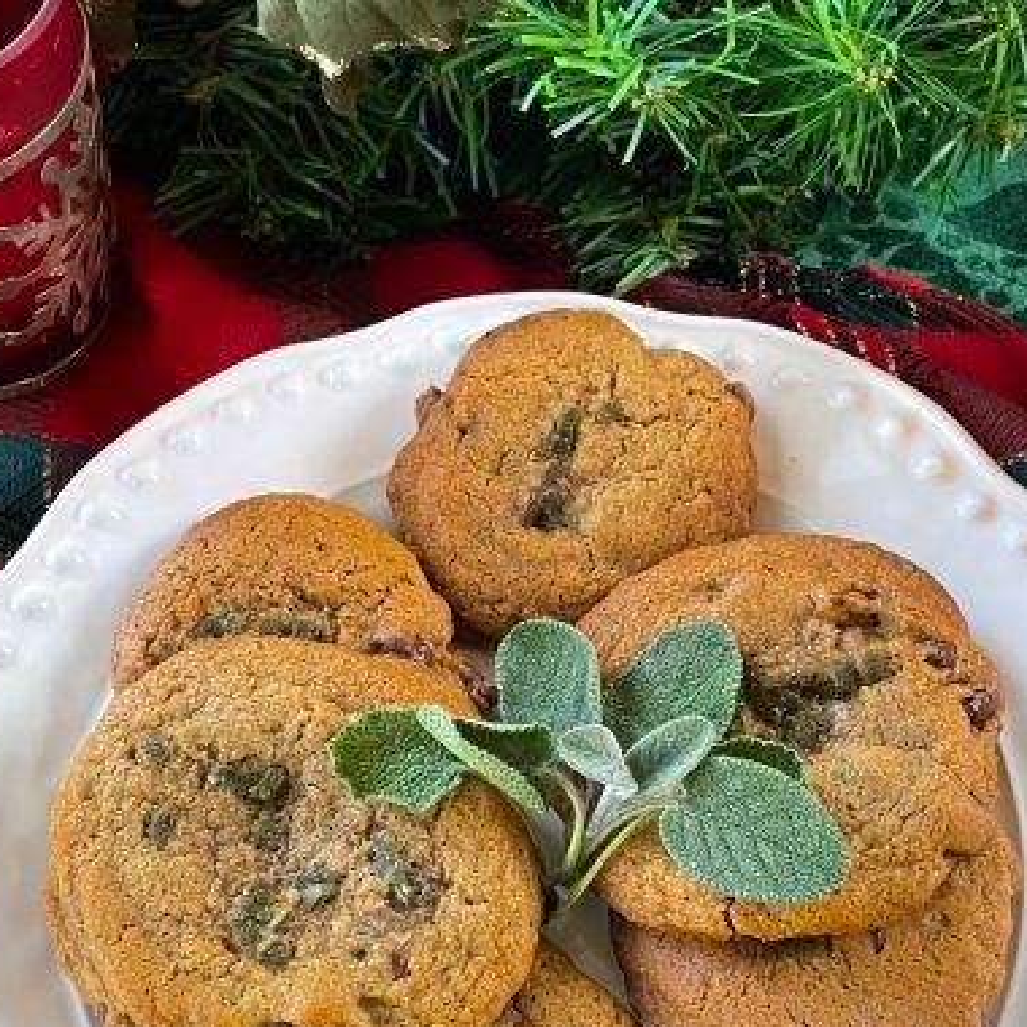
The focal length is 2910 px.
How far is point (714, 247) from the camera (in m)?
0.687
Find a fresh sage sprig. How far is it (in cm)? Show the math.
Position in the image: (617, 766)
Endpoints: (358, 717), (839, 831)
Size in pixels = √((839 - 358)² + (831 - 717)²) = 494 px
Actual size ≈ 9.0 cm
Depth = focal length × actual size / size in pixels = 2910 × 9.0 / 494 = 53.0 cm
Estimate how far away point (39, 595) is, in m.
0.604
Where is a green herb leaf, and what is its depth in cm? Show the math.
Position in the image: (755, 833)
Endpoints: (677, 804), (847, 871)
Size in pixels = √((847 - 677)² + (871 - 804)²) = 183 px
Actual size ≈ 3.2 cm
Depth = focal length × actual size / size in pixels = 2910 × 3.2 / 183 = 50.9 cm
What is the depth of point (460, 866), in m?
0.528
